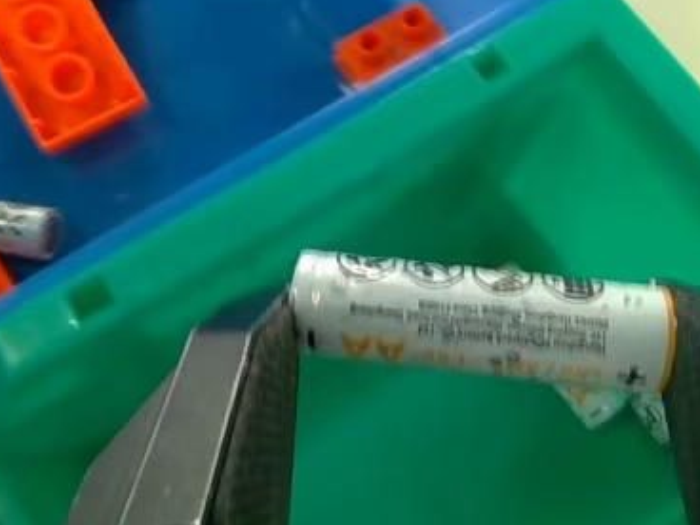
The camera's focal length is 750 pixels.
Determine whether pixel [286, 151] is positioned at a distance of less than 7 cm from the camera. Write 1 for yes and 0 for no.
0

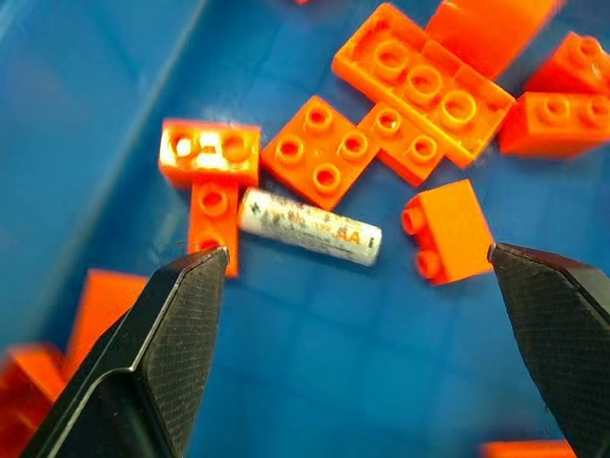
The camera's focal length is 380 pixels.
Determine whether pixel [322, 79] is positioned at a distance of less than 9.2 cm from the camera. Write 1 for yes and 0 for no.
0

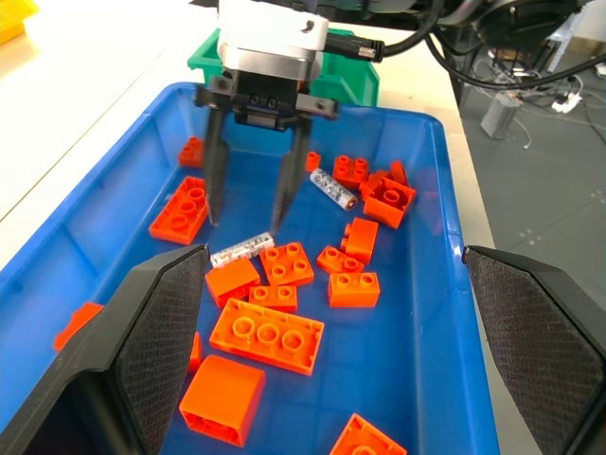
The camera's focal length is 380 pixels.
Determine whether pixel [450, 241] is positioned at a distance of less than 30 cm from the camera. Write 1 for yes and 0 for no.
1

